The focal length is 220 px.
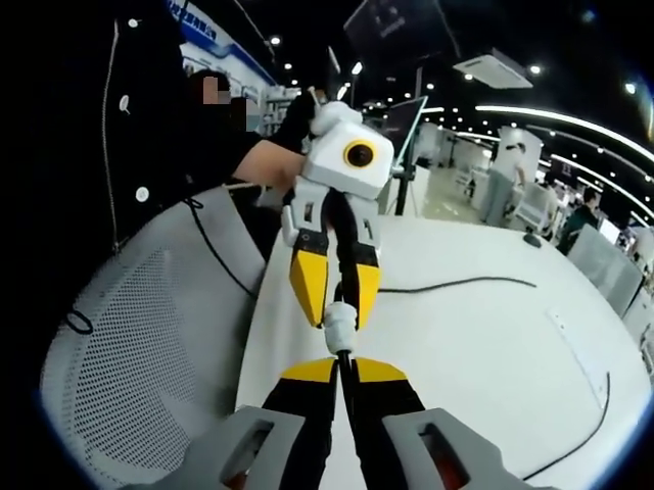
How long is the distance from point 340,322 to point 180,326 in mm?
179

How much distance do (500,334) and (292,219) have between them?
35.4 centimetres

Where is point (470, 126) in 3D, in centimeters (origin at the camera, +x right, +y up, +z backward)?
(366.4, 342.6, -423.6)

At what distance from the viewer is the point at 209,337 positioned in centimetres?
20.9

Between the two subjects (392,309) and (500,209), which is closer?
(392,309)

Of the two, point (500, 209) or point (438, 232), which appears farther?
point (500, 209)

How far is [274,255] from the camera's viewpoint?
40.8 cm

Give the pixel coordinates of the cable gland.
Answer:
[339, 325]

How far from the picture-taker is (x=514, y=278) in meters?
0.399

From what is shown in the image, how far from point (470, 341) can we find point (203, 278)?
1.244ft

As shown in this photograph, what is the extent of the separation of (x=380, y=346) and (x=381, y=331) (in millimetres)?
26

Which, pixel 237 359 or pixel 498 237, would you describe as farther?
pixel 498 237

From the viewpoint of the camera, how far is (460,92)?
3.228m

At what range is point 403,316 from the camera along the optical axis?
0.974 ft

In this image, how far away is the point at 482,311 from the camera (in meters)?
0.306

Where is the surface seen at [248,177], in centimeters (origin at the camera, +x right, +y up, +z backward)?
(-13.2, 11.7, -30.0)

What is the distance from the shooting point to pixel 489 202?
271.0 centimetres

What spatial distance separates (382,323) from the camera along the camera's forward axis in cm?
28.6
